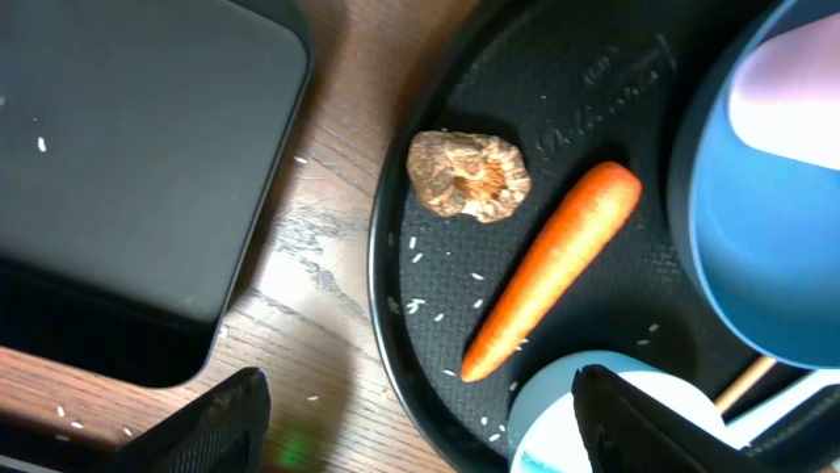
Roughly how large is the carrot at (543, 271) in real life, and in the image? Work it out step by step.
True size ≈ 13.4 cm
Edge pixels: (462, 369), (627, 171)
Apparent size = √((627 − 462)² + (369 − 171)²) = 258 px
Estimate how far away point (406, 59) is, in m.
0.207
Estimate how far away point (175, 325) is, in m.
0.229
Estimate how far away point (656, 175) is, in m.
0.232
